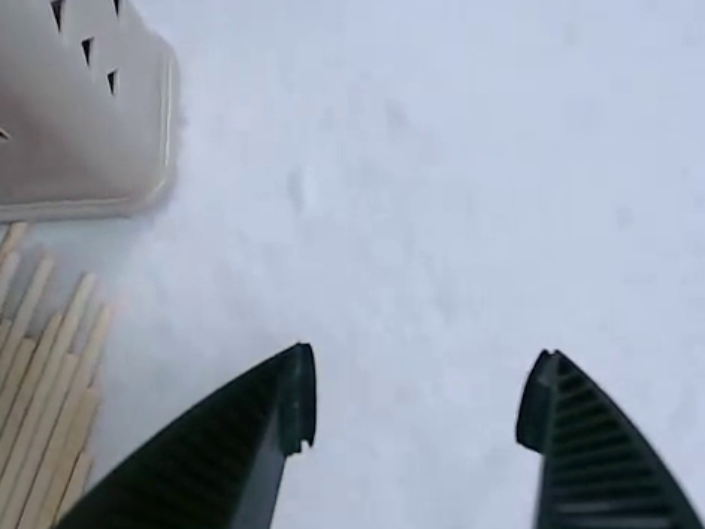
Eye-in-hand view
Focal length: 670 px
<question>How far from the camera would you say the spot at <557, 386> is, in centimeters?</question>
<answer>Around 12.1 cm</answer>
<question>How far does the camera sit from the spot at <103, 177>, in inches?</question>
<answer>Around 9.0 in</answer>
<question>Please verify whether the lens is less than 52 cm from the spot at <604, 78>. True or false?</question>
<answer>True</answer>
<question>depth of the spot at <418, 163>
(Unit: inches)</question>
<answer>Around 9.3 in</answer>
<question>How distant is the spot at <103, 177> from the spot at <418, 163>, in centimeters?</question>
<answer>Around 10.7 cm</answer>
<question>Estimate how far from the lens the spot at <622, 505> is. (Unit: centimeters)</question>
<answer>Around 8.9 cm</answer>
